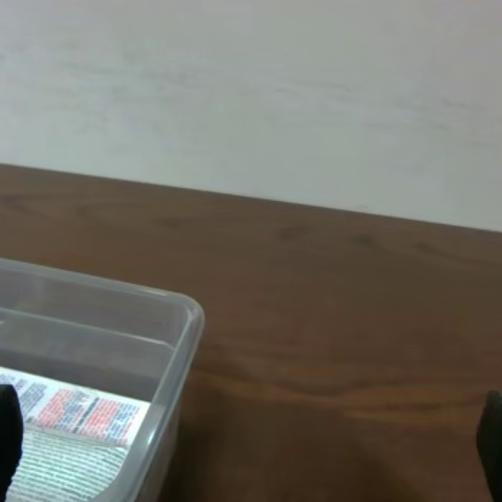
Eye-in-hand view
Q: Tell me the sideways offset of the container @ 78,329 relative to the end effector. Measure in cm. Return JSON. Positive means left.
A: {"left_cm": 10.2}
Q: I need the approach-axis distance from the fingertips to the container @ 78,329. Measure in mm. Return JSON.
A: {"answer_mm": 160}
